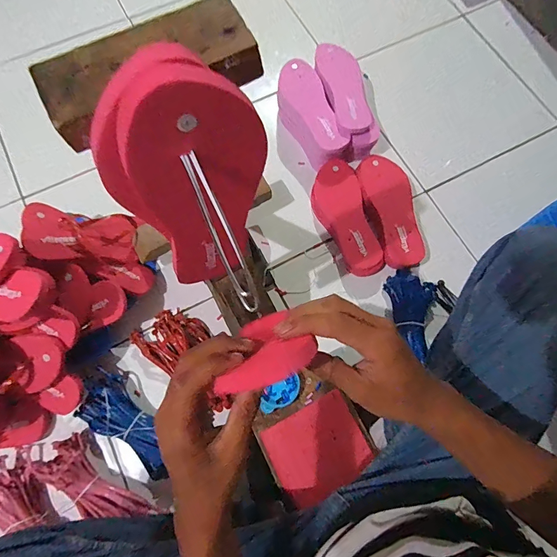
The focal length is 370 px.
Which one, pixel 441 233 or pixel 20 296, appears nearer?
pixel 20 296

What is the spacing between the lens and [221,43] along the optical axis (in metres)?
0.23

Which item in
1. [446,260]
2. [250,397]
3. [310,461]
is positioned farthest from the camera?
[446,260]

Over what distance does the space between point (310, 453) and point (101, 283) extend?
0.45 m

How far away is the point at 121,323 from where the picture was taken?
72.8 centimetres

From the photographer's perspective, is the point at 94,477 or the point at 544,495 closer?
the point at 544,495

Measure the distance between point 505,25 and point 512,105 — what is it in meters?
0.21

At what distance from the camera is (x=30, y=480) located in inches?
24.72

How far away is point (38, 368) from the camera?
0.59m

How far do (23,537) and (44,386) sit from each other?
27.4cm

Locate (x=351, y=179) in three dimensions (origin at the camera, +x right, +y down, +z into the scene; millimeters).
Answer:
(149, -204, 770)

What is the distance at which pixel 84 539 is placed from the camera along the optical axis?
394 millimetres

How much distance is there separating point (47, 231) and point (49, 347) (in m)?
0.20

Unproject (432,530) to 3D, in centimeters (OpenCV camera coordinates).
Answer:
(14.8, 24.2, 36.0)

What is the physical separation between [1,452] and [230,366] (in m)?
0.62

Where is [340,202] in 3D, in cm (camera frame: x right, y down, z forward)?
(12.7, -15.5, 76.7)

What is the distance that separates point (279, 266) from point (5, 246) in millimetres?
459

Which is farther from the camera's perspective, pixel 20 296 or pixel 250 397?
pixel 20 296

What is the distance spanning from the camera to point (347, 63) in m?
0.80

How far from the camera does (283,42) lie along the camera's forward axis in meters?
0.97

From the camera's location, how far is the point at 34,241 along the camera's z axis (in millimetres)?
610

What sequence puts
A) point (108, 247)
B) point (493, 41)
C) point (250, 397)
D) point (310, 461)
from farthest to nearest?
point (493, 41), point (108, 247), point (310, 461), point (250, 397)

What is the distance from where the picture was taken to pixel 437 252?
2.703 ft
